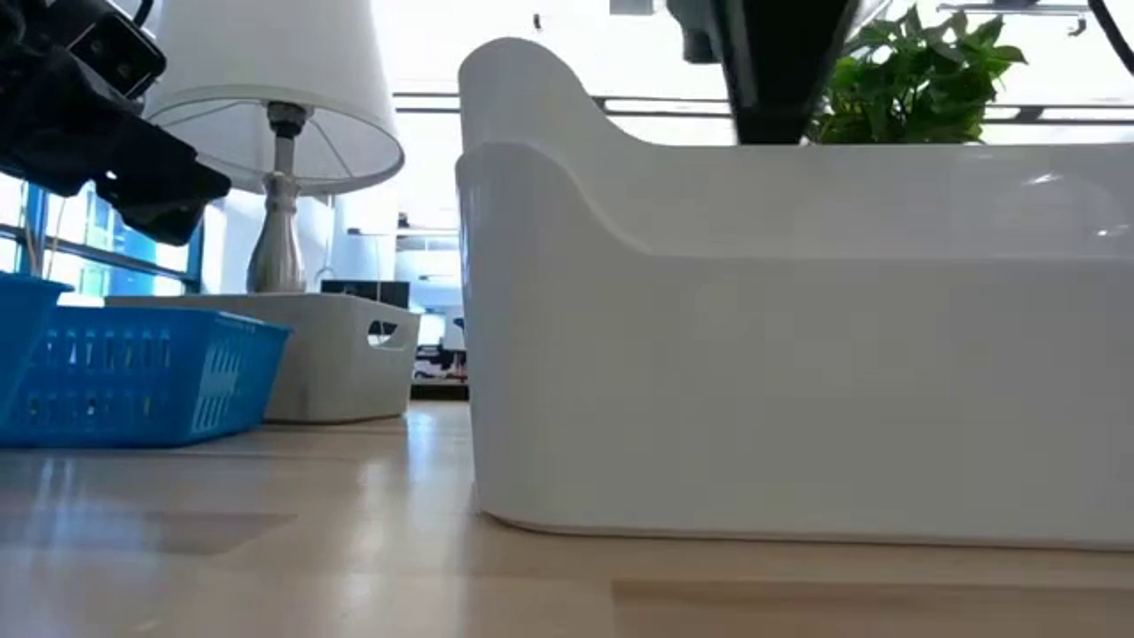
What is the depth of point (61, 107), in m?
0.302
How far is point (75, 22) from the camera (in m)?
0.328
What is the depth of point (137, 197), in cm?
34.9
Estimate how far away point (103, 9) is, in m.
0.332
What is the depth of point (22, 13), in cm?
35.8
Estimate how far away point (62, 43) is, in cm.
32.5
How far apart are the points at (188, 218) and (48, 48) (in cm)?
12.5
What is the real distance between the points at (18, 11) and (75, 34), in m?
0.071
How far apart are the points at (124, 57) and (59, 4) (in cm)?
3.7
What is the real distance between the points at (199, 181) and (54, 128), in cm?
6.7
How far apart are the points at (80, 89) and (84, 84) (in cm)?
0.4
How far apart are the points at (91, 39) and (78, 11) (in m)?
0.015
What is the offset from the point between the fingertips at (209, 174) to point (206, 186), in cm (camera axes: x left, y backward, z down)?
1.0, -1.4, 0.4
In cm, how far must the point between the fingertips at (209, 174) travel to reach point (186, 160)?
1.8
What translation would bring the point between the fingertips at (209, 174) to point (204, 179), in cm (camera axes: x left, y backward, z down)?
1.2, -1.5, 0.0
